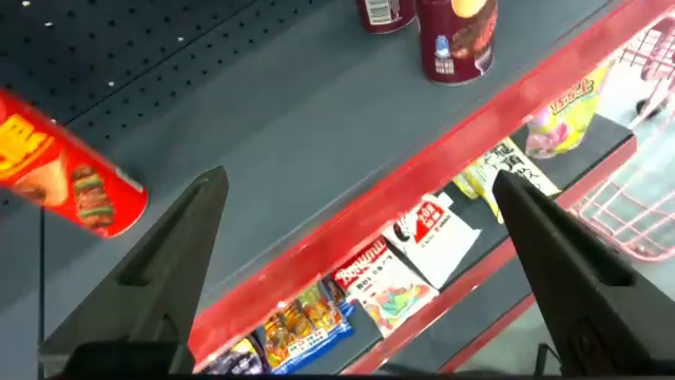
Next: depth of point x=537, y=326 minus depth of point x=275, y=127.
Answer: roughly 62.0 cm
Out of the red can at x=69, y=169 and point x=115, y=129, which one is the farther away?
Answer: point x=115, y=129
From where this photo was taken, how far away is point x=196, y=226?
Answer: roughly 10.0 cm
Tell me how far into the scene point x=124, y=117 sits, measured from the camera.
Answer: roughly 43.3 cm
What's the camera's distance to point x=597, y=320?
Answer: roughly 7.7 cm
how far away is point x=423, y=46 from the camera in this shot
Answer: roughly 30.5 cm
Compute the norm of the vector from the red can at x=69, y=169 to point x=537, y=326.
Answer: roughly 112.0 cm
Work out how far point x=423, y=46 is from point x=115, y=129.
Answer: roughly 38.1 cm
